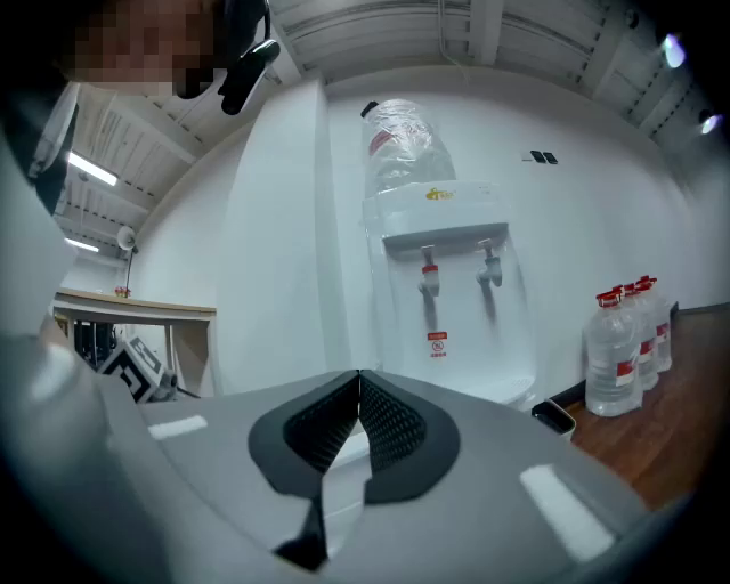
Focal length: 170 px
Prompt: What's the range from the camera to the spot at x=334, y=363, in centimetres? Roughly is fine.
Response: 50 cm

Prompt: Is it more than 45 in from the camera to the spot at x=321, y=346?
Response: no

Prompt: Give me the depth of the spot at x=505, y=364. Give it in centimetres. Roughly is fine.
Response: 24 cm

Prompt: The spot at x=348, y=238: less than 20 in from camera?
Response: no

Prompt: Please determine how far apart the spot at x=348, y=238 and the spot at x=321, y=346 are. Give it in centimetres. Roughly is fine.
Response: 46 cm

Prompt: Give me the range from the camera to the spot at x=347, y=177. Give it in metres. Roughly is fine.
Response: 0.78 m

